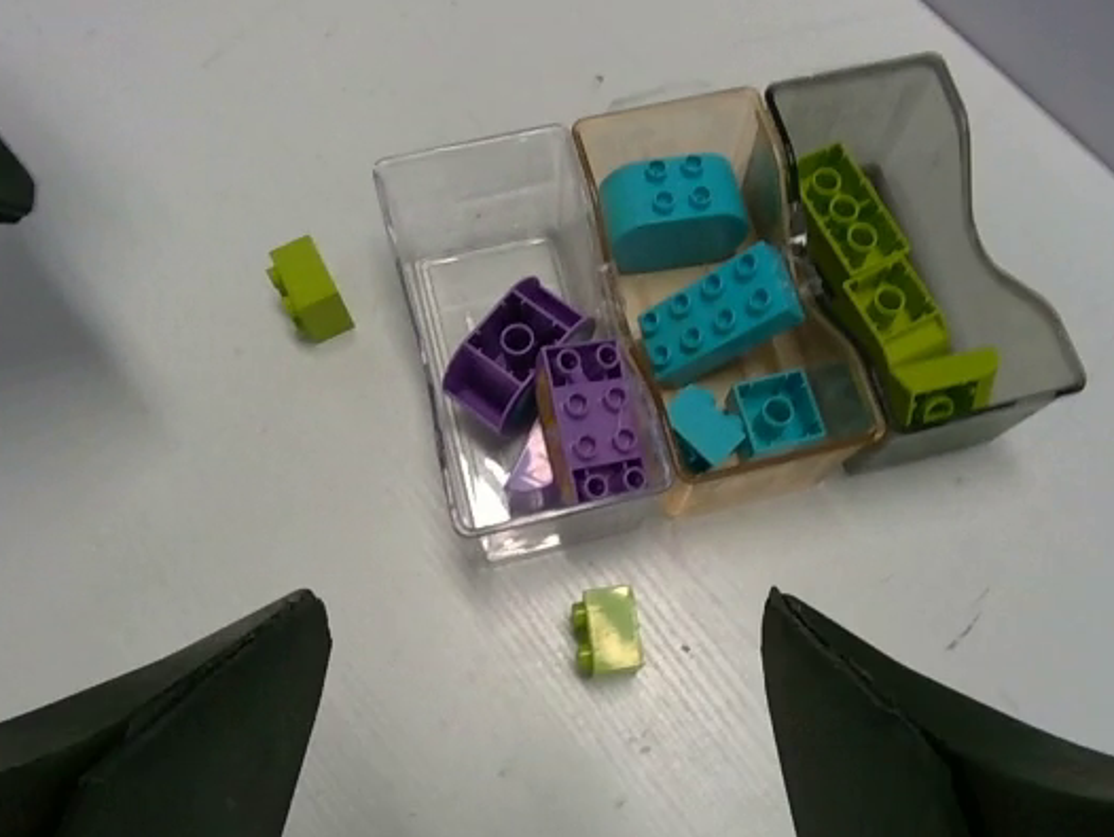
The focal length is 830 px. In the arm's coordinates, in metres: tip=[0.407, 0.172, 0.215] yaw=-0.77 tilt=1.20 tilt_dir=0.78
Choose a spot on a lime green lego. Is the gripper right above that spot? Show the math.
Lime green lego: at (297, 274)
Where the gripper would land: (540, 713)
Offset right in the image ≈ -0.106 m
Offset up in the image ≈ 0.177 m
Image right, in the arm's axes = (cos(yaw), sin(yaw)) = (cos(-0.77), sin(-0.77)) = (0.718, -0.696)
Image up, in the arm's axes = (-sin(yaw), cos(yaw)) = (0.696, 0.718)
Move = offset right × image right + offset up × image up = -0.106 × (0.718, -0.696) + 0.177 × (0.696, 0.718) = (0.047, 0.201) m
New position = tip + move = (0.407, 0.172) + (0.047, 0.201) = (0.454, 0.373) m
Distance to move = √(0.047² + 0.201²) = 0.206 m
Lined up (within 0.02 m)? 0.206 ≥ 0.02, so no
